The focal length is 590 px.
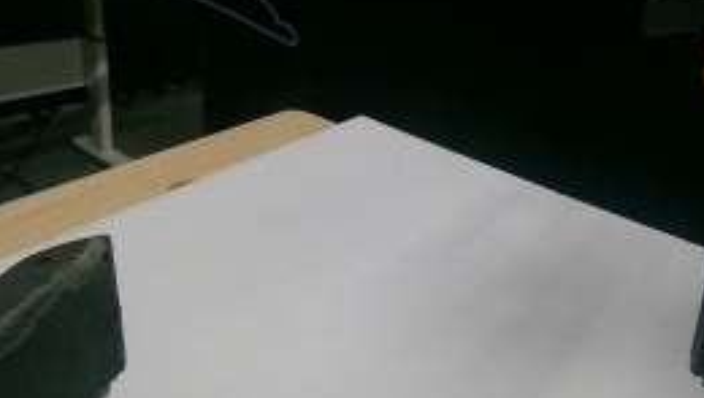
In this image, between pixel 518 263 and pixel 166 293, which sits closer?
pixel 166 293

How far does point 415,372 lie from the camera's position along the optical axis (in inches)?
14.07

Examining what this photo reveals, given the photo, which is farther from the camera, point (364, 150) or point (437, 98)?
point (437, 98)

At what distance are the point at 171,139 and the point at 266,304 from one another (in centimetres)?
184.7

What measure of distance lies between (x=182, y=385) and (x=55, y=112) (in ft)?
6.937

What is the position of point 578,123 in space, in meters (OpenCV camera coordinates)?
(0.365, -0.122, 0.951)

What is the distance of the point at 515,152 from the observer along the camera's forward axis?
105.2 centimetres

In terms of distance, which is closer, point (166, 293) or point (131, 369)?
point (131, 369)

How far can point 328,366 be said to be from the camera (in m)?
0.351

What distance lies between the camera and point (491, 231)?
519mm

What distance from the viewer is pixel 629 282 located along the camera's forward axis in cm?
47.4

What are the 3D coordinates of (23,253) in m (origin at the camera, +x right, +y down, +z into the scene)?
(-0.231, 0.038, 0.410)

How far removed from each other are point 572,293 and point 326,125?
37.4cm

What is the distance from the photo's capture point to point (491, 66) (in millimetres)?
1062

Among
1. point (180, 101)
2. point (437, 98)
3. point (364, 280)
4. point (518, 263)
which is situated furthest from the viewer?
point (180, 101)

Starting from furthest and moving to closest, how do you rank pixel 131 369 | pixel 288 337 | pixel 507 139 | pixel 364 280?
pixel 507 139, pixel 364 280, pixel 288 337, pixel 131 369

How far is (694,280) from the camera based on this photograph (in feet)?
1.598

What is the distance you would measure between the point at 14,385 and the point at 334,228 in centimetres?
42.6

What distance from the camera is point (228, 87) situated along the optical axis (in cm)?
168.7

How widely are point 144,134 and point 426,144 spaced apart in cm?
168.0

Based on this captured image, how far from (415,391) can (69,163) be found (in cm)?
181.6

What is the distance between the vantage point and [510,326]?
409 mm

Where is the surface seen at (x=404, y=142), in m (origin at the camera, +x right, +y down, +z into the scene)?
(0.059, -0.063, 0.663)
